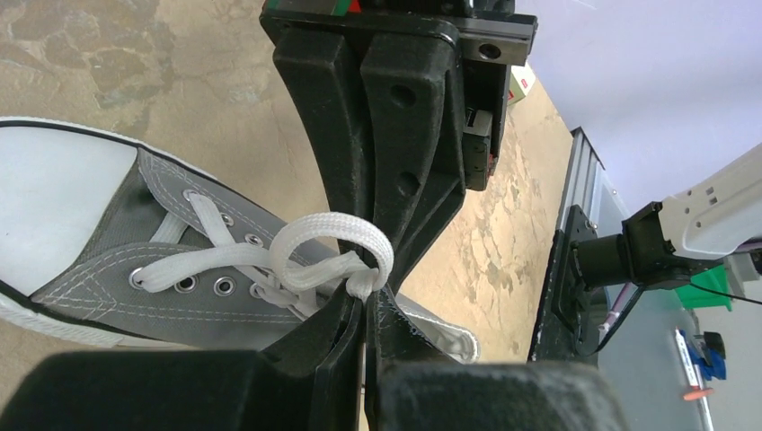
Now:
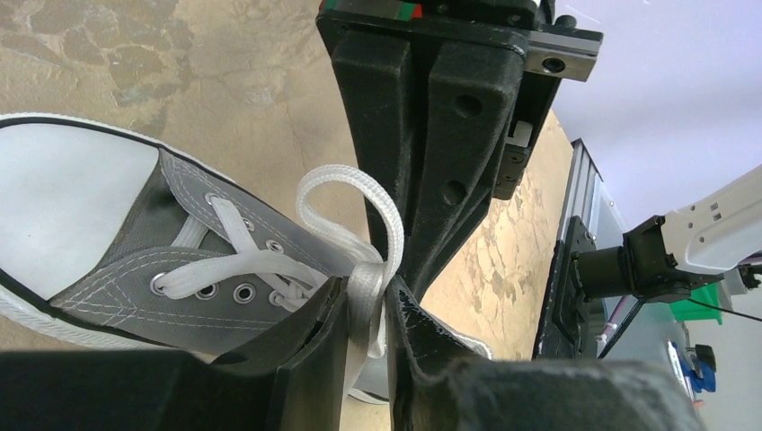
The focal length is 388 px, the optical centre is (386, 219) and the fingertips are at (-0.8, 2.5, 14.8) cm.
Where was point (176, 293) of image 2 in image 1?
[154, 286]
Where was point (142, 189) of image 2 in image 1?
[119, 187]
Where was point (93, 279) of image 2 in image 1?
[72, 275]
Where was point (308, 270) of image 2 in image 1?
[287, 262]
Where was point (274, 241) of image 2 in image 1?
[253, 235]
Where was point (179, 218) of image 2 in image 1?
[158, 215]
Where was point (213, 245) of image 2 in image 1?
[193, 240]
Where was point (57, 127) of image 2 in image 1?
[38, 129]
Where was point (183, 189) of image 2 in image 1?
[161, 186]
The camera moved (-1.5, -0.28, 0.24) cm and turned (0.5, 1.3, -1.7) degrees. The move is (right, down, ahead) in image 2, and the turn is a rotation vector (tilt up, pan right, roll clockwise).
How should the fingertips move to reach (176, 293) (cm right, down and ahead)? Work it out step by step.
Match in image 1: (154, 286)
Lens distortion: small
Corrected for the turn = (154, 286) rotated by (-0.5, -1.3, 1.7) degrees = (140, 283)
Shift in x = 140 − 176 = -36 px
Pixels from centre = 140 − 386 = -246 px
Depth = (focal length × move right − pixels from centre × move ahead) ÷ shift = (388 × (-1.5) − (-246) × 0.24) ÷ (-36) = (-582 − (-59.04)) ÷ (-36) = -522.96 ÷ (-36) = 14.5 cm
Right of the camera ≈ -8.0 cm
Down from the camera ≈ 2.8 cm
Offset = (right, down, depth) − fingertips = (-8.0, 2.8, 14.5) − (-0.8, 2.5, 14.8) = (-7.2, 0.3, -0.3) cm
Would closing now pinch that exact spot? no
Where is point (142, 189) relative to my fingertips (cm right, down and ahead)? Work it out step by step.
Match in image 1: (119, 187)
Lens distortion: small
Corrected for the turn = (119, 187) rotated by (-0.5, -1.3, 1.7) degrees = (107, 182)
Shift in x = 107 − 142 = -35 px
Pixels from centre = 107 − 386 = -279 px
Depth = (focal length × move right − pixels from centre × move ahead) ÷ shift = (388 × (-1.5) − (-279) × 0.24) ÷ (-35) = (-582 − (-66.96)) ÷ (-35) = -515.04 ÷ (-35) = 14.7 cm
Right of the camera ≈ -9.4 cm
Down from the camera ≈ -1.2 cm
Offset = (right, down, depth) − fingertips = (-9.4, -1.2, 14.7) − (-0.8, 2.5, 14.8) = (-8.6, -3.7, -0.1) cm
Would closing now pinch that exact spot? no
